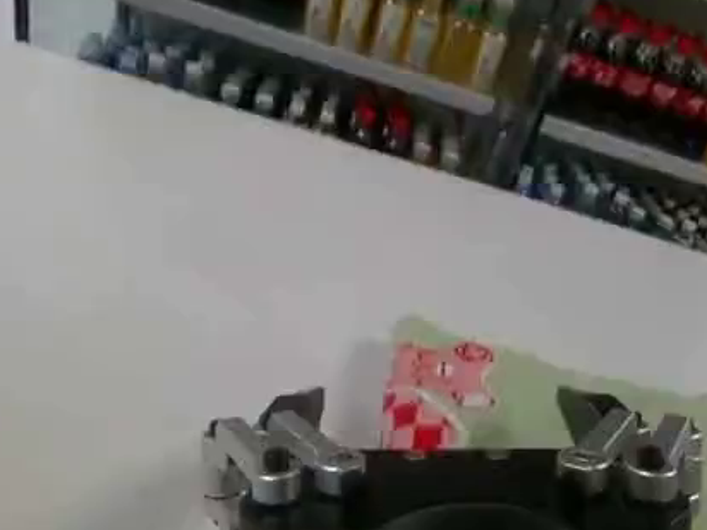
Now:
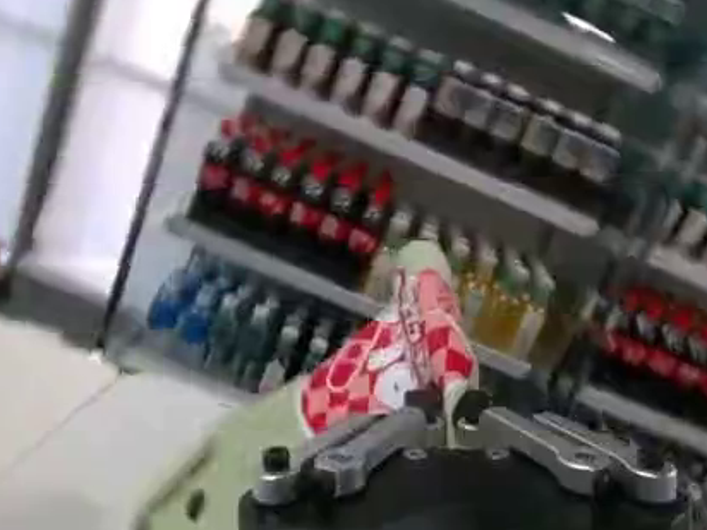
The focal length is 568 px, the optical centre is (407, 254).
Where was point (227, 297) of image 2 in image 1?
[153, 56]
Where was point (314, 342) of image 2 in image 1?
[260, 97]
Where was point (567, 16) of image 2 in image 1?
out of view
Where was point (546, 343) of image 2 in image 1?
[508, 72]
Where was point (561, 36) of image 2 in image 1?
out of view
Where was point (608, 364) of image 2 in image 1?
[575, 90]
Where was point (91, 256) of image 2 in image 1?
hidden
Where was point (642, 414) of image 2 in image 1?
[613, 141]
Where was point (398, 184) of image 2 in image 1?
out of view
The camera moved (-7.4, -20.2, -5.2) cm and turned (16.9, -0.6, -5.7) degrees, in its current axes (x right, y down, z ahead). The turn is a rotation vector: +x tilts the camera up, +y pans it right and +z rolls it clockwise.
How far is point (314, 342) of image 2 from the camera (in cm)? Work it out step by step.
Same point in image 1: (260, 97)
Lens distortion: small
Corrected for the turn = (260, 97) rotated by (-16.9, 0.6, 5.7) degrees = (279, 255)
Disparity in y = 255 - 342 = -87 px
Pixels from centre = 255 - 254 = 1 px
Depth = (focal length * move down - pixels from centre * move ahead) / disparity = (568 * (-20.2) - 1 * (-5.2)) / (-87) = (-11473.6 - (-5.2)) / (-87) = -11468.4 / (-87) = 131.8 cm
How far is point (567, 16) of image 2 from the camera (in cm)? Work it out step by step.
Same point in image 1: out of view, so can't triangulate
Depth ~ 124.6 cm
